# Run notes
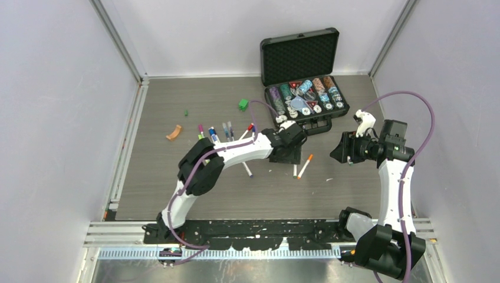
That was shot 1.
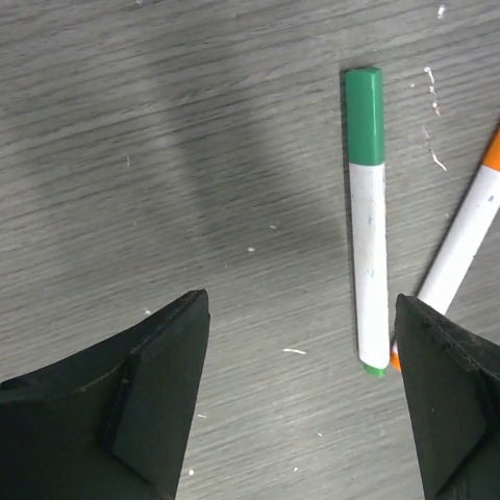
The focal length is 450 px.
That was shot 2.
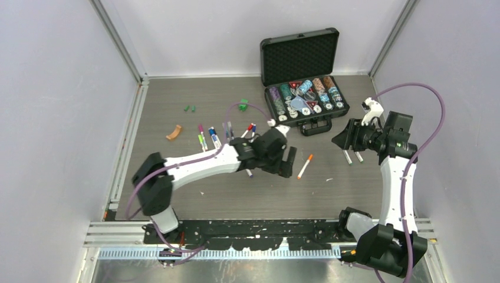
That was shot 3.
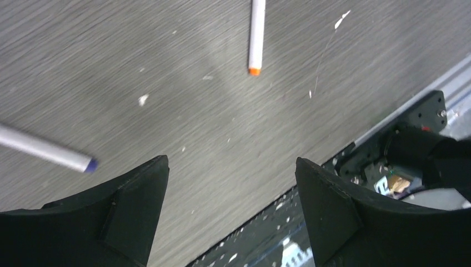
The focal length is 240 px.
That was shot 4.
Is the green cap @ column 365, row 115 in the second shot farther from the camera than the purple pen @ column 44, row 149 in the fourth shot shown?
Nope
